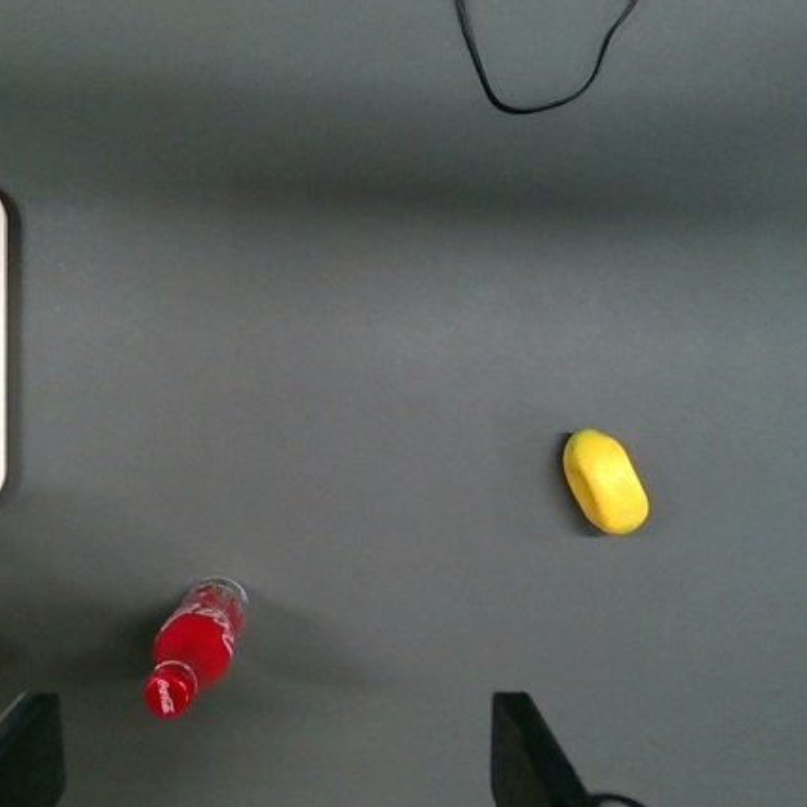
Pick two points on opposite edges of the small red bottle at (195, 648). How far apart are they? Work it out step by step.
Physical size ~ 4.9 cm
Edge pixels: (164, 627), (224, 667)
Size in pixels = sqrt((224 - 164)**2 + (667 - 627)**2) = 72 px
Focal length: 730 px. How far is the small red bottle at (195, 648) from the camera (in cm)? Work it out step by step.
Depth = focal length * physical size / size in pixels = 730 * 4.9 / 72 = 49.7 cm
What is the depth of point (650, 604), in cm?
60.9
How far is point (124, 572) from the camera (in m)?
0.614
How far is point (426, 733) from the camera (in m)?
0.619
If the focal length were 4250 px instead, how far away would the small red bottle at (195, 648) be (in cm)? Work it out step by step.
Depth = focal length * physical size / size in pixels = 4250 * 4.9 / 72 = 289.2 cm
